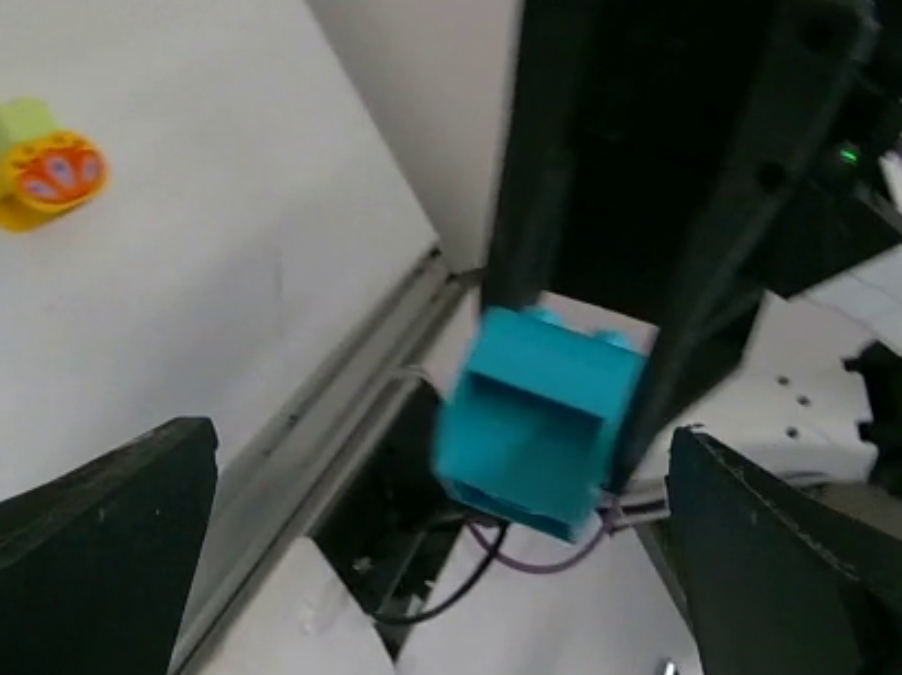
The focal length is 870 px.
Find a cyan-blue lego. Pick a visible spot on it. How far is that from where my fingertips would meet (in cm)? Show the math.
Where the fingertips would meet: pixel (435, 443), depth ≈ 14.9 cm
Cyan-blue lego: pixel (531, 416), depth ≈ 18.5 cm
Forward = object depth - fingertip depth = 18.5 - 14.9 = 3.6 cm
Right of the fingertips ≈ 1.9 cm
Down from the fingertips ≈ -0.2 cm
Straight-line distance = sqrt(forward^2 + right^2 + down^2) = sqrt(3.6^2 + 1.9^2 + (-0.2)^2) = 4.1 cm
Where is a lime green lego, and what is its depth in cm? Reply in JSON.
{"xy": [23, 119], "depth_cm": 44.5}
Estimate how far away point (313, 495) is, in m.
0.591
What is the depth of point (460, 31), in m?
0.763
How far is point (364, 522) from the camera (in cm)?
60.6
